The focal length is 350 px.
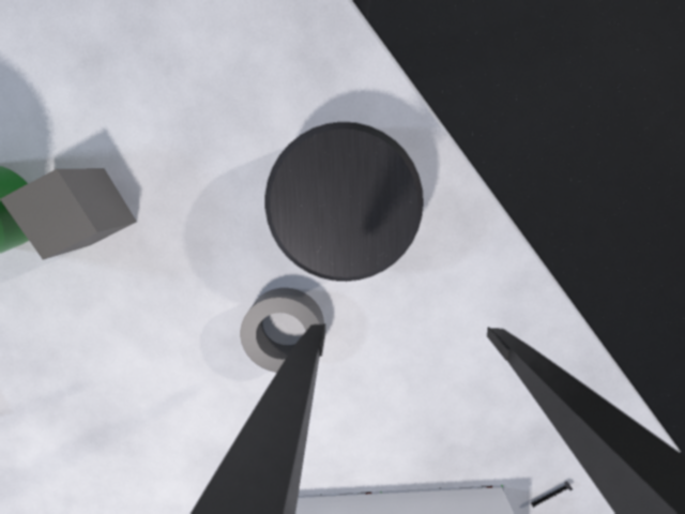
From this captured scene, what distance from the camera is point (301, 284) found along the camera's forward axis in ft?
0.764

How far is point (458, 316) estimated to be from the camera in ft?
0.774

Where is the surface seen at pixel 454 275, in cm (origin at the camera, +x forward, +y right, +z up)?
(22.9, 7.2, -1.2)

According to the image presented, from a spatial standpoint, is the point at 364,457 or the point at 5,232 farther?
the point at 364,457

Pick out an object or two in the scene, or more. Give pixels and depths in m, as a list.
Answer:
- can (344, 201): 0.184 m
- cube (69, 210): 0.187 m
- bolt (551, 495): 0.265 m

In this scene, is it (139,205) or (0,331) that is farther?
(0,331)

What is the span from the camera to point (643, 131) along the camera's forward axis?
105.0cm

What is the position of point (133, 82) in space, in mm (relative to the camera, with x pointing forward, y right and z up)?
(205, -121, 101)

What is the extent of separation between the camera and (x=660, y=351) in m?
1.223

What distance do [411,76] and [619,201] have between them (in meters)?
0.753

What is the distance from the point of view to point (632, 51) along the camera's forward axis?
999 mm

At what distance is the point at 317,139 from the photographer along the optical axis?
177 millimetres

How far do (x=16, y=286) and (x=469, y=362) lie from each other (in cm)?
31.1

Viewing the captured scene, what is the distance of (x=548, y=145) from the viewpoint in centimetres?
106.5

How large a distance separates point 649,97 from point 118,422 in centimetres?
142.9

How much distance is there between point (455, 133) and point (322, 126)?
3.279ft

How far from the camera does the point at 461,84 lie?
1.029 m

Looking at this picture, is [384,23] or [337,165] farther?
[384,23]
